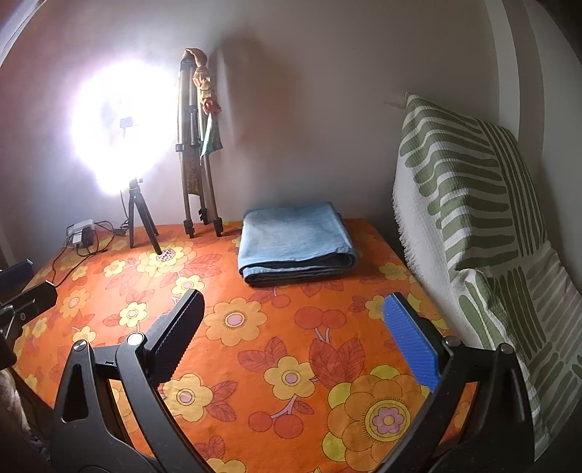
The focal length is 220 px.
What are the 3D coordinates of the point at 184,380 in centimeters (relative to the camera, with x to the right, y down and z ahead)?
(-15.0, 20.3, 23.4)

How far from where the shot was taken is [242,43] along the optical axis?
1.438ft

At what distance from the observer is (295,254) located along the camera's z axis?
448 mm

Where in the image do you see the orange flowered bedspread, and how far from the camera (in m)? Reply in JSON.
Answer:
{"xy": [291, 346], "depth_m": 0.308}

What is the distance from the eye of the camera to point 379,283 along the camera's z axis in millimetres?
443

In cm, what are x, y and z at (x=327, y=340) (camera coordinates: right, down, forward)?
(5.3, 16.7, 31.8)

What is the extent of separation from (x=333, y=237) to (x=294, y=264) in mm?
109

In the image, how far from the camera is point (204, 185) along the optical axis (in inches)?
22.65

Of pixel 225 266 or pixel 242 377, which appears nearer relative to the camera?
pixel 242 377

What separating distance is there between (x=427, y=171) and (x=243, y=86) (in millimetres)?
527

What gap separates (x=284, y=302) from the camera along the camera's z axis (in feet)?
1.29

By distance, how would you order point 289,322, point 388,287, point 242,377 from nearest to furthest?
point 242,377
point 289,322
point 388,287

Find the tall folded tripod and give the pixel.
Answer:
[198, 160]

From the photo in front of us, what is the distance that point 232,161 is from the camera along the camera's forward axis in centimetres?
60.0

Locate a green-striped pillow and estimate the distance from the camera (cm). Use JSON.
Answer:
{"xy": [473, 189], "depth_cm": 38.3}

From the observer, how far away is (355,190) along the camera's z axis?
0.66 m

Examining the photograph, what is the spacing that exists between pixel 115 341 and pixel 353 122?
0.74 meters

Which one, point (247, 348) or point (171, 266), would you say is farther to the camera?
point (171, 266)

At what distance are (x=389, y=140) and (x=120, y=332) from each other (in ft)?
2.60

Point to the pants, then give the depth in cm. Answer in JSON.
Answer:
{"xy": [297, 244], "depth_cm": 47.4}

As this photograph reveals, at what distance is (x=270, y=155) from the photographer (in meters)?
0.60
